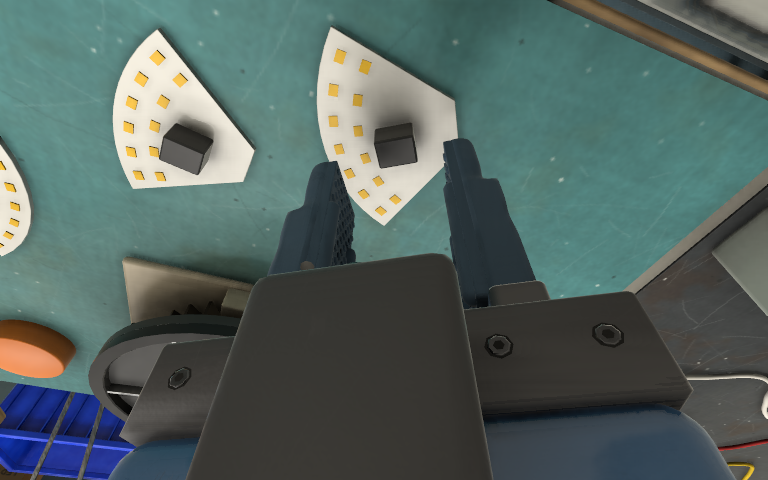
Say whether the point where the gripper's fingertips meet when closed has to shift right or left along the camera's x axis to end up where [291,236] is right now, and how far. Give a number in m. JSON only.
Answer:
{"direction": "left", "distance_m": 0.033}

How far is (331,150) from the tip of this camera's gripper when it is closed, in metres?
0.05

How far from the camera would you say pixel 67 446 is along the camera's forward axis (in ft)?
5.33

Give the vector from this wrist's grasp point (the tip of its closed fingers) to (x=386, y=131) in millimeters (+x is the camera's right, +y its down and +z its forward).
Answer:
(-4, -25, 20)

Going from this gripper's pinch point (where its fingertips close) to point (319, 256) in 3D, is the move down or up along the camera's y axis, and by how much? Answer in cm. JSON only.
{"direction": "down", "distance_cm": 2.9}

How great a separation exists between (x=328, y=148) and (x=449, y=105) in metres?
0.06

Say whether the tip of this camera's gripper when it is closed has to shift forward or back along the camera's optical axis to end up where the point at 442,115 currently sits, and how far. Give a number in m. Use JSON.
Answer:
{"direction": "forward", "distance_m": 0.020}

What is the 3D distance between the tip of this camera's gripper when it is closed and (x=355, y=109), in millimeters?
44

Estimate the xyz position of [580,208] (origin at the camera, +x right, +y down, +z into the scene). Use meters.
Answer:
(0.109, -0.017, 0.215)

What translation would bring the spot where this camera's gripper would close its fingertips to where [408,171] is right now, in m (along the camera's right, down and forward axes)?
(0.008, -0.011, 0.040)

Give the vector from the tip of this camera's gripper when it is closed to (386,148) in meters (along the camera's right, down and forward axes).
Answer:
(-0.004, -0.017, 0.016)

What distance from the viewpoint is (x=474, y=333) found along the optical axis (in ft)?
0.23

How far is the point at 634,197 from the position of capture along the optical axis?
0.21 metres

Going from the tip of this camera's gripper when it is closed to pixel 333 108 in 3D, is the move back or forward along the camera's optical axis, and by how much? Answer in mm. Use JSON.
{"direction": "forward", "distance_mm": 19}

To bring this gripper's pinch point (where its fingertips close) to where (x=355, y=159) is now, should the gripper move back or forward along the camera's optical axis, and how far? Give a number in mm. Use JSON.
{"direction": "forward", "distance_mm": 36}

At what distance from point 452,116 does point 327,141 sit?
0.196 ft

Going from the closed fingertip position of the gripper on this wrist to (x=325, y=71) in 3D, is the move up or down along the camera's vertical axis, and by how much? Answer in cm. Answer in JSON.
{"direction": "up", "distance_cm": 4.8}

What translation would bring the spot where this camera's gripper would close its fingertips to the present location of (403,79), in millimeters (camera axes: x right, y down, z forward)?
(4, -45, 10)

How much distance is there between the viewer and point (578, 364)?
2.44 inches

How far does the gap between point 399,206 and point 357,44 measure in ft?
0.28
